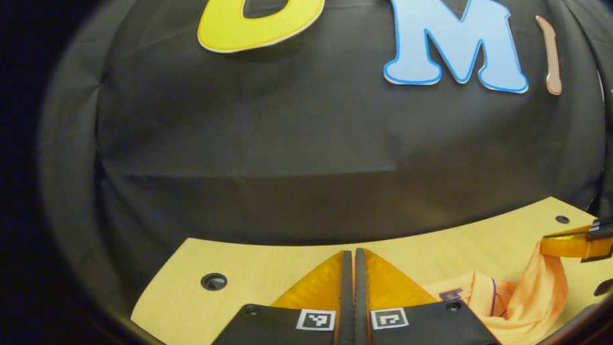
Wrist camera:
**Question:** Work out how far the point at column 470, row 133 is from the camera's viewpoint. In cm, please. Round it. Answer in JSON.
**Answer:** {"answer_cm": 33}

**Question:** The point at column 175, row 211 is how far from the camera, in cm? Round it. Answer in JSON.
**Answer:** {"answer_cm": 49}

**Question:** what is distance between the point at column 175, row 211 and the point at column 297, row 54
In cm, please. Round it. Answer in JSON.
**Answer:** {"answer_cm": 53}

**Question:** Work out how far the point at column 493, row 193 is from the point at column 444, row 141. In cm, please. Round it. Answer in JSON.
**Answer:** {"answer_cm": 24}

